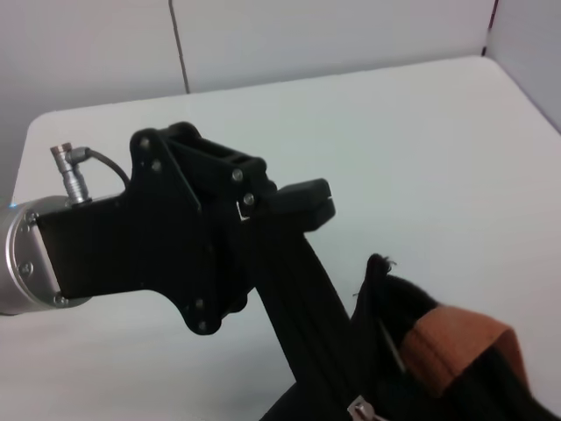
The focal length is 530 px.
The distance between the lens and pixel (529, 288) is 44.1 centimetres.
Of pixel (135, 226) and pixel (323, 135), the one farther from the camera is pixel (323, 135).
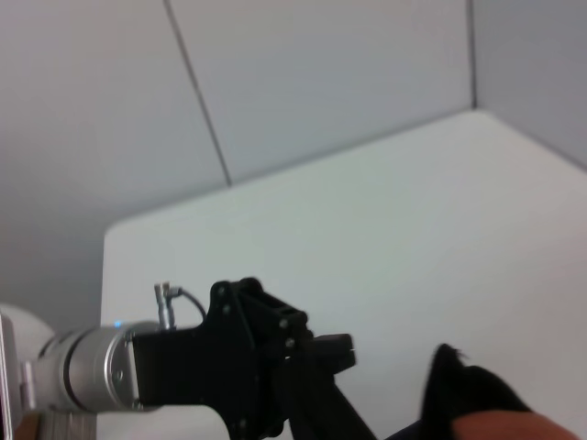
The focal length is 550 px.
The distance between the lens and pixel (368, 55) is 79.6 centimetres.
